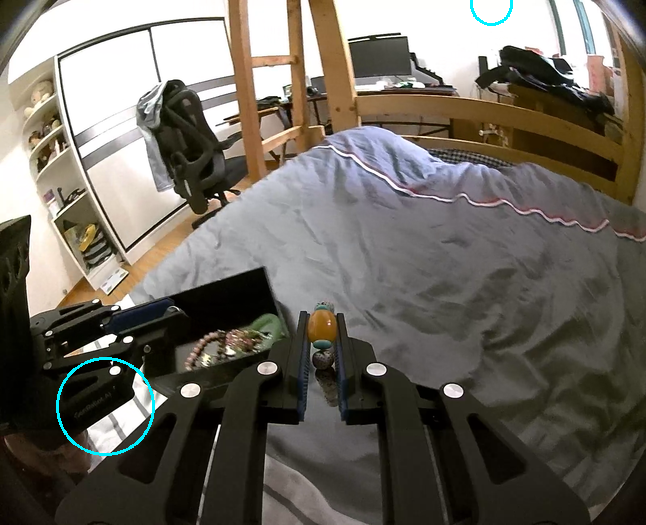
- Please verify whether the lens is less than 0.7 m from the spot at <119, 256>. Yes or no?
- no
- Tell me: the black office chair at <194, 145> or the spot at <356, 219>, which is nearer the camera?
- the spot at <356, 219>
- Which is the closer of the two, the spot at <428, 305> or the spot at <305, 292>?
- the spot at <428, 305>
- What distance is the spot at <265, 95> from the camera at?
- approx. 2.045 m
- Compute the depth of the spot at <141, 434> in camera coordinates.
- approx. 0.042 m
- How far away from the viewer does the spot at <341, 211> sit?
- approx. 0.433 m
